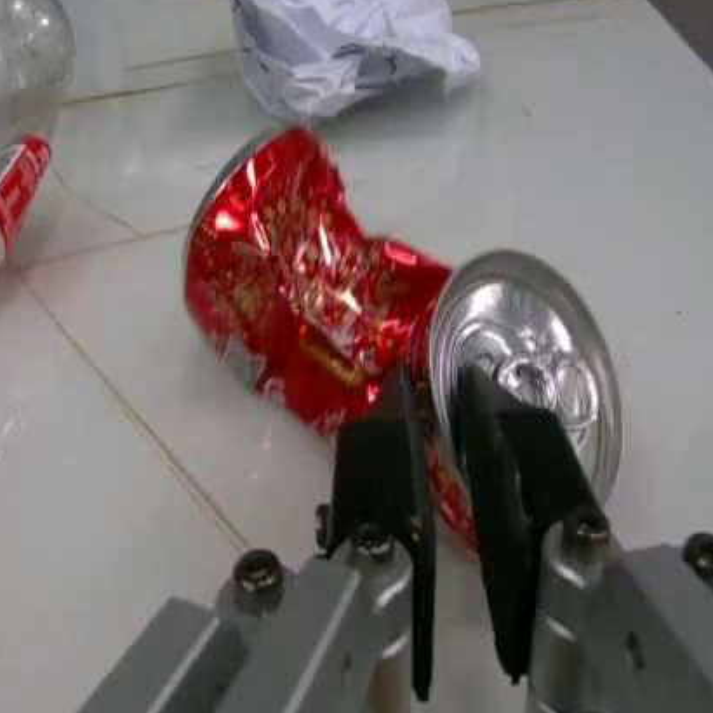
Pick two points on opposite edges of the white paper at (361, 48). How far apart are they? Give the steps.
True size ~ 11.6 cm
Edge pixels: (240, 48), (473, 48)
Apparent size = 473 - 240 = 233 px
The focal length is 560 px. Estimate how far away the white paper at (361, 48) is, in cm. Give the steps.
Distance = focal length * true size / apparent size = 560 * 11.6 / 233 = 27.9 cm
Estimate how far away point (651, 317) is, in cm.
19.2
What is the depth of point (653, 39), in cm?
33.0
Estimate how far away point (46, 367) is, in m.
0.189
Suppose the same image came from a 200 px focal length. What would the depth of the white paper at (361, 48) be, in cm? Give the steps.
Distance = focal length * true size / apparent size = 200 * 11.6 / 233 = 10.0 cm
